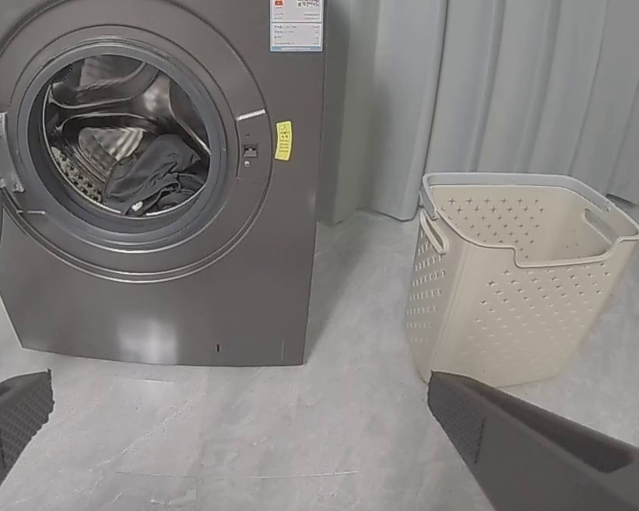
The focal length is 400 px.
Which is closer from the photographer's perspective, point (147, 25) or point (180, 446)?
point (147, 25)

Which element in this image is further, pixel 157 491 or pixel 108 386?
pixel 108 386

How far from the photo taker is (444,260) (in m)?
0.68

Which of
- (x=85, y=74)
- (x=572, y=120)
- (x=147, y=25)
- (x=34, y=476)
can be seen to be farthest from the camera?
(x=572, y=120)

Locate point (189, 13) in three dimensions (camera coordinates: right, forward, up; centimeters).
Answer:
(-15.1, 41.4, 29.4)

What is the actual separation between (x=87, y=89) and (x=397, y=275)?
88.3cm

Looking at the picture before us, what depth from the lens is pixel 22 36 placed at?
1.265 feet

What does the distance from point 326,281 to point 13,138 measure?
0.79 meters

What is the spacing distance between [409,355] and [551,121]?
0.93 m

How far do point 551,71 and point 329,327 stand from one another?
41.00 inches

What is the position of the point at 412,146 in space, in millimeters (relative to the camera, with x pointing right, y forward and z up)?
(288, 1195, 319)

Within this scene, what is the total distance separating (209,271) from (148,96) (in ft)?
1.26

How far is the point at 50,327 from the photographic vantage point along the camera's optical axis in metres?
0.68

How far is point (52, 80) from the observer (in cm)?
44.6

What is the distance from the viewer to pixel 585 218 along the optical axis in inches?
31.13

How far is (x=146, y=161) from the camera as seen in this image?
2.211 ft

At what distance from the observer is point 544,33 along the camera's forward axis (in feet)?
3.42

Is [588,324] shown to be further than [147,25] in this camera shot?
Yes

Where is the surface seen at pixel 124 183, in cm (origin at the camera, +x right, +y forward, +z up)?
(-34.3, 64.8, 12.2)

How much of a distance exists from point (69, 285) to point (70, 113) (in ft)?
1.25

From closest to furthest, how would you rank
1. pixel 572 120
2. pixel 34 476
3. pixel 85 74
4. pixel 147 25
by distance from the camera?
1. pixel 147 25
2. pixel 34 476
3. pixel 85 74
4. pixel 572 120

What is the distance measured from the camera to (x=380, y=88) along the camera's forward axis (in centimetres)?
110.4

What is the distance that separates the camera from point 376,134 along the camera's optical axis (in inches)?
46.74
